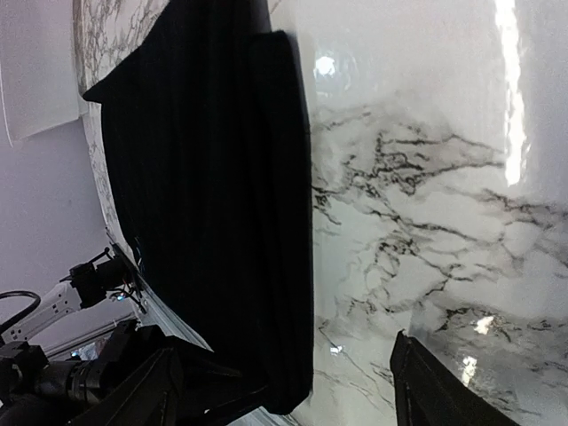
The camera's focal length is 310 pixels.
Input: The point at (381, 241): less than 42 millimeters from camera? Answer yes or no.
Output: no
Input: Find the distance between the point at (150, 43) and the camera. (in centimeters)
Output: about 16.6 centimeters
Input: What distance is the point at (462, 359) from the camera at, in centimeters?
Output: about 8.3 centimeters
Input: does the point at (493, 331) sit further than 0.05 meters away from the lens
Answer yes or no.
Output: yes
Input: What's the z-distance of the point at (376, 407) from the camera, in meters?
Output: about 0.124 meters
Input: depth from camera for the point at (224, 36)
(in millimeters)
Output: about 108 millimeters
